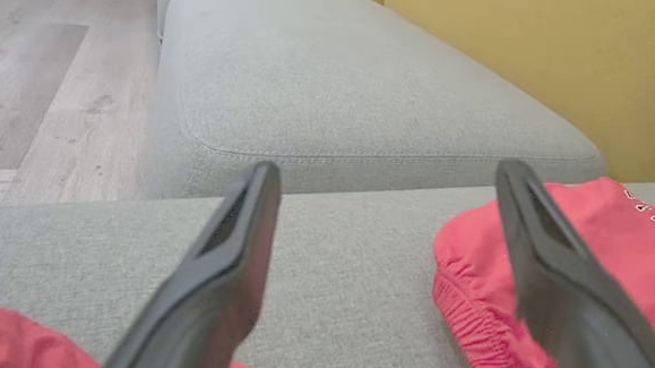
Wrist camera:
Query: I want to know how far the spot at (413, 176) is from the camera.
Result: Somewhere near 59.7 cm.
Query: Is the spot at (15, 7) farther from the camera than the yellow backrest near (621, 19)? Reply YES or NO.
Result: YES
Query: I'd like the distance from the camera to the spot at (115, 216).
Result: It's roughly 36.1 cm from the lens.
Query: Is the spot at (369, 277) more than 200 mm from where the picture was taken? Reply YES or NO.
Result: YES
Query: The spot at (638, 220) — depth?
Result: The camera is 33.6 cm from the spot at (638, 220).
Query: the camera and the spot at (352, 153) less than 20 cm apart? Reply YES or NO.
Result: NO
